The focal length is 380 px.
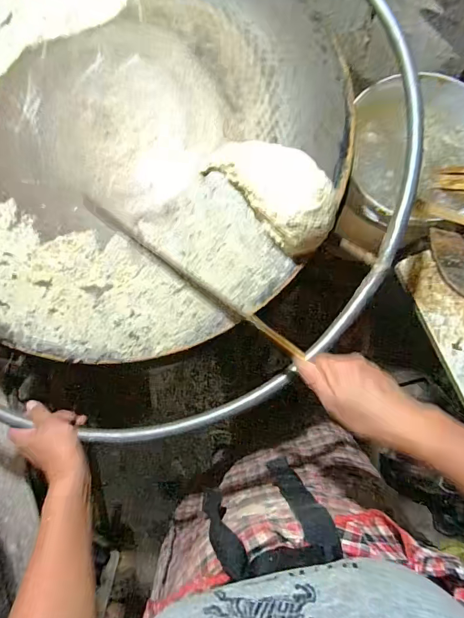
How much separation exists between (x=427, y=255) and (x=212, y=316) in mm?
414

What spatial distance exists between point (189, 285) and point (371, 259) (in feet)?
0.774

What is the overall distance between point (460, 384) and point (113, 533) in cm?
107.9

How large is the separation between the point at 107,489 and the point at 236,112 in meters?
1.171

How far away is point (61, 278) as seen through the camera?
47.8 centimetres

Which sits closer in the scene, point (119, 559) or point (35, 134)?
point (35, 134)

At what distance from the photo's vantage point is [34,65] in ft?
1.721

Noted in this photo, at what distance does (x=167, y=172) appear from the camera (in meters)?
0.504

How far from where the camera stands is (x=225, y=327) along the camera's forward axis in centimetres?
47.2

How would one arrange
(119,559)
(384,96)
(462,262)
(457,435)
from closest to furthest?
(457,435) → (462,262) → (384,96) → (119,559)

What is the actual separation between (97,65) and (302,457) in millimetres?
695

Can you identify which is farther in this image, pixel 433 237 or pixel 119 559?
pixel 119 559

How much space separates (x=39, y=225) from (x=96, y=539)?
1.065 metres

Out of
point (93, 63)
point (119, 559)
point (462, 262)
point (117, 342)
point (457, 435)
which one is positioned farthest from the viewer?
point (119, 559)

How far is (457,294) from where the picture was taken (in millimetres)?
671

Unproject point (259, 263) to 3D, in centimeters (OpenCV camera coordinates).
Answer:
(3.0, -5.7, 48.6)

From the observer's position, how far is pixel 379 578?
239 mm

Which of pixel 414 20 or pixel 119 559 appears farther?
pixel 119 559

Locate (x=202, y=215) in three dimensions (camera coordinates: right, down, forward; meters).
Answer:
(-0.042, -0.120, 0.493)

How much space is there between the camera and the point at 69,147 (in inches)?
19.76

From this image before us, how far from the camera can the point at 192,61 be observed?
1.718 feet

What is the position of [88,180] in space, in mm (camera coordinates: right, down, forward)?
(-195, -172, 497)

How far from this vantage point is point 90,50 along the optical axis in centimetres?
52.4
